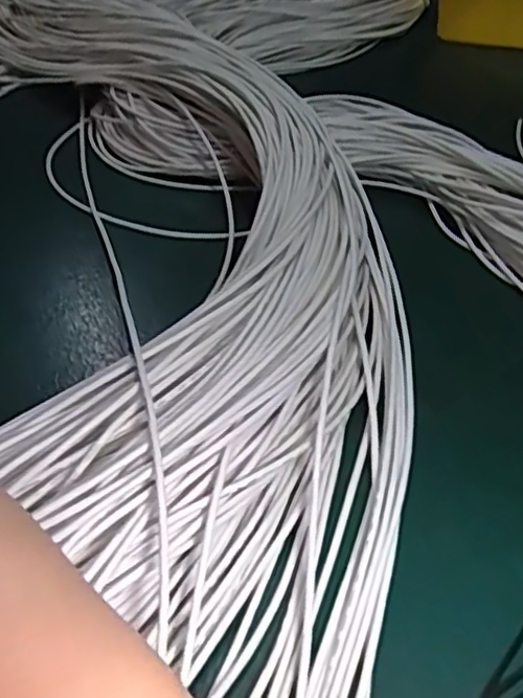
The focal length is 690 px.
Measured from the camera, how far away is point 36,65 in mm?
617

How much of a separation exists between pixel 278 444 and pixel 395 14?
0.631m

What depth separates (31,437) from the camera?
0.955 ft

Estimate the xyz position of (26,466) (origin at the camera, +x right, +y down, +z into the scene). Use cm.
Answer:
(-9.2, 4.5, 28.1)

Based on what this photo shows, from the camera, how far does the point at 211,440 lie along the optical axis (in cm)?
28.4

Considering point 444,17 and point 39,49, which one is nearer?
point 39,49

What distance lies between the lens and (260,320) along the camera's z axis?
12.74 inches

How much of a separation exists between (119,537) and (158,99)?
1.198ft

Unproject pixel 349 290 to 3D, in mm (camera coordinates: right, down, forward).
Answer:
(46, -30, 356)

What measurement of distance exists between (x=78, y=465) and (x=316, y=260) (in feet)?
0.514

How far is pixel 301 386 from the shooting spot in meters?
0.316

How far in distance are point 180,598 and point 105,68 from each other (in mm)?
428

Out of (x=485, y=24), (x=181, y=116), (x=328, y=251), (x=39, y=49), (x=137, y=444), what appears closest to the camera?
(x=137, y=444)

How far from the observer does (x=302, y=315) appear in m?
0.334

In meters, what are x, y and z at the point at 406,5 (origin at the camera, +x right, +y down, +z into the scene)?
(0.167, -0.395, 0.764)

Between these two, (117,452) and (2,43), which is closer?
(117,452)

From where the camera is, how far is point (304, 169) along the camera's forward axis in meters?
0.397

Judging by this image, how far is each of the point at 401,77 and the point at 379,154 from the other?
1.119 feet

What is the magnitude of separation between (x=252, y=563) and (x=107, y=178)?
13.51 inches

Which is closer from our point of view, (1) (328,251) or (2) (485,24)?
(1) (328,251)

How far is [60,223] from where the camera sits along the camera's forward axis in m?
0.726

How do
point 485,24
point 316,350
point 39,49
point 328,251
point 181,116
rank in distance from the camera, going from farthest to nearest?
point 485,24 > point 39,49 > point 181,116 > point 328,251 > point 316,350

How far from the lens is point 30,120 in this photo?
0.614m
